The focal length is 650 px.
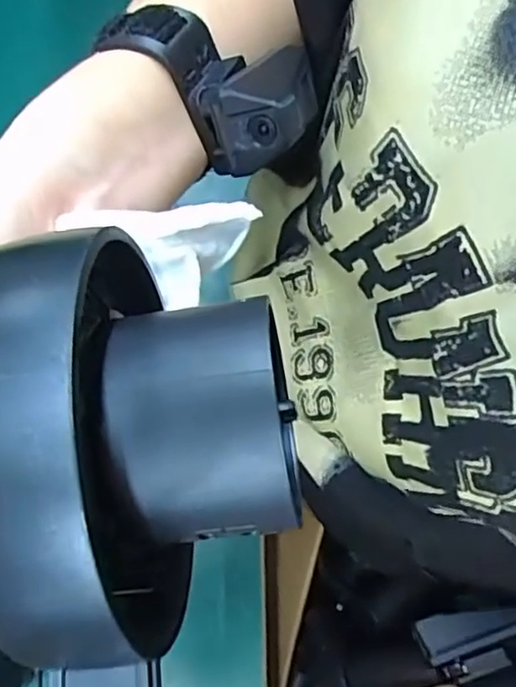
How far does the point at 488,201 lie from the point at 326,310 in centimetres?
12.5

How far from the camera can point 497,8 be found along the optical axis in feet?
0.650

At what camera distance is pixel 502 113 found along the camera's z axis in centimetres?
20.5

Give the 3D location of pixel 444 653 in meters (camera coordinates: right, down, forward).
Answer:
(0.114, 0.191, 0.420)

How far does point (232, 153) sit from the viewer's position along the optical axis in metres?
0.238

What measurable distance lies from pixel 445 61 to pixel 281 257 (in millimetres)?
152

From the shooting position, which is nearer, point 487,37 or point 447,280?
point 487,37

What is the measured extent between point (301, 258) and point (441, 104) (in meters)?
0.132

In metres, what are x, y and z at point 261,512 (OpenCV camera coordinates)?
(0.000, 0.036, 0.141)

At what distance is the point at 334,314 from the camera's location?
12.95 inches

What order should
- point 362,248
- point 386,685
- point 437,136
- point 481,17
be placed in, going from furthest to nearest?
point 386,685, point 362,248, point 437,136, point 481,17

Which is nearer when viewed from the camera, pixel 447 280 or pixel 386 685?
pixel 447 280

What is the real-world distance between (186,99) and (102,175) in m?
0.059

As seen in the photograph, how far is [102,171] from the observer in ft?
0.683

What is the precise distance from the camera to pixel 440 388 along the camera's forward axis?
0.863 ft

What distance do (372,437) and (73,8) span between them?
90.2 cm

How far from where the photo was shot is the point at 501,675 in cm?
40.5

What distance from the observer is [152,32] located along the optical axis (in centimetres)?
23.7

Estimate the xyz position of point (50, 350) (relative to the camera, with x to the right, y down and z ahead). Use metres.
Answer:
(-0.045, 0.001, 0.137)

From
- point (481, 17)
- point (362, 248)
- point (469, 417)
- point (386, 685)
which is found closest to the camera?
point (481, 17)

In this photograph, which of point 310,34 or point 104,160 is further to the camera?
point 310,34

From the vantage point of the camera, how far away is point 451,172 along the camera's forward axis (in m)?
0.226
